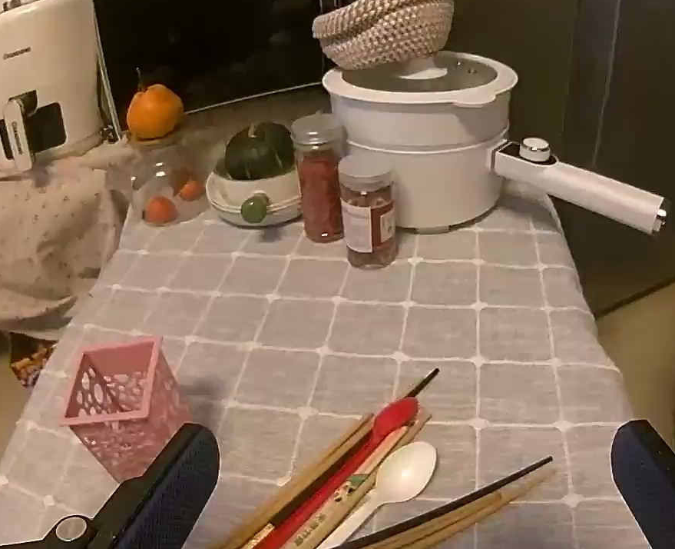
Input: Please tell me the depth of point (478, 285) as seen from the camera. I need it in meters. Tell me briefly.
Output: Somewhere near 0.485m.
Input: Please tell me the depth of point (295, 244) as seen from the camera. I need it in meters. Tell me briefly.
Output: Somewhere near 0.583m.
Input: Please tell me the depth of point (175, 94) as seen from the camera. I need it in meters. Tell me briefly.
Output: Somewhere near 0.593m.
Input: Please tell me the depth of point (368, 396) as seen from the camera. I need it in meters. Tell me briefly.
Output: Somewhere near 0.396m.
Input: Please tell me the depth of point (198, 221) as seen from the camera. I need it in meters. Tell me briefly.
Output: Somewhere near 0.653m.
